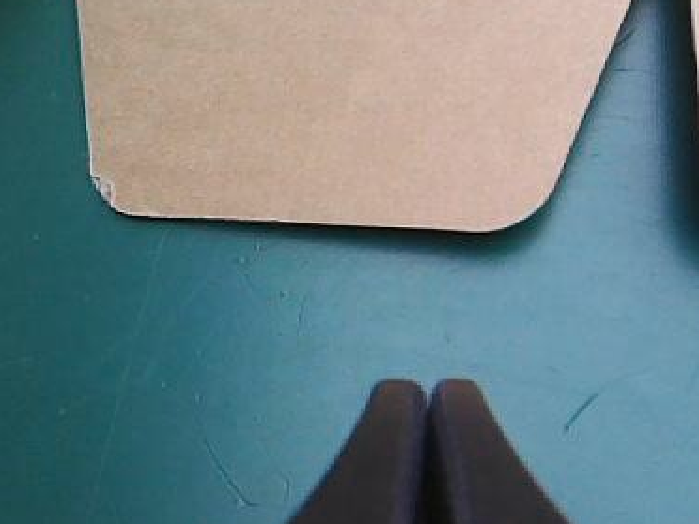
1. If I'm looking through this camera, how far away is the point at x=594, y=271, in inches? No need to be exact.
9 inches
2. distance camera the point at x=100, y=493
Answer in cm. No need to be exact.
22 centimetres
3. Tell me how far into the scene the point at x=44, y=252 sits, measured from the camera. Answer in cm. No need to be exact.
25 centimetres
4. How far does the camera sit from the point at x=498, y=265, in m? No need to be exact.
0.23 metres
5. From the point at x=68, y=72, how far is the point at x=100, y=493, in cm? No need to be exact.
12 centimetres
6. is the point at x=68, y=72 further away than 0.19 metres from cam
yes
